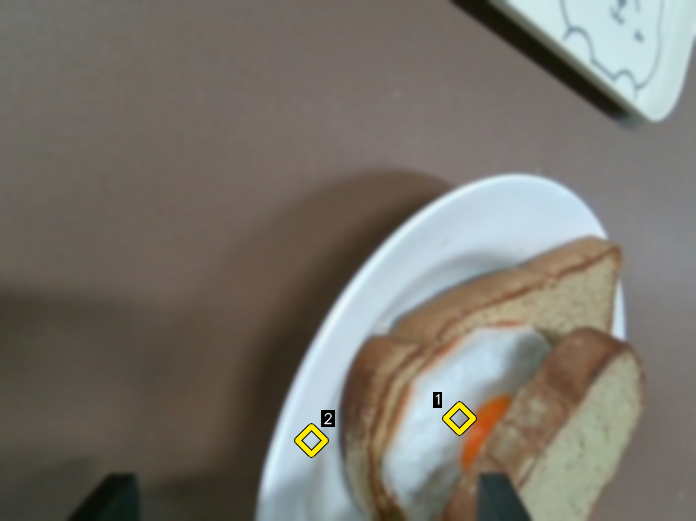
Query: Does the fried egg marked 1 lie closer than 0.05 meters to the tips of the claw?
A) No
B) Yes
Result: A)
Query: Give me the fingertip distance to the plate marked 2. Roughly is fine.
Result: 0.02 meters
